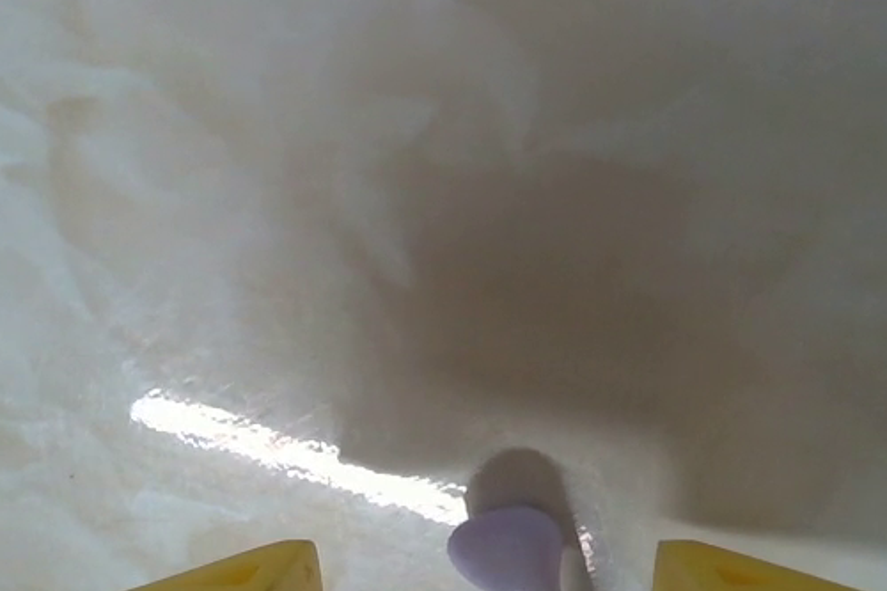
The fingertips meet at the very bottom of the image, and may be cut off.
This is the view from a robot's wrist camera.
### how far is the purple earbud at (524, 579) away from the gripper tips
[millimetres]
About 6 millimetres.

